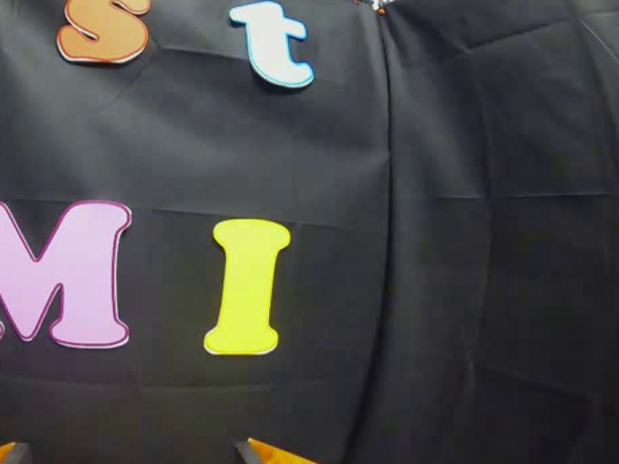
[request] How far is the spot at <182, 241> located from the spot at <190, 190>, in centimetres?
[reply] 10.8 cm
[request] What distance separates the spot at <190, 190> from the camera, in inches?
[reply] 30.4 in
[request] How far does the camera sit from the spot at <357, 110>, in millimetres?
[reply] 967 mm
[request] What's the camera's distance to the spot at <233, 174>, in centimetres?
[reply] 81.4 cm
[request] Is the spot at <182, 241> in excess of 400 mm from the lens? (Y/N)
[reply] Y
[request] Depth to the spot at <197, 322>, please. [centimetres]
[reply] 77.2 cm
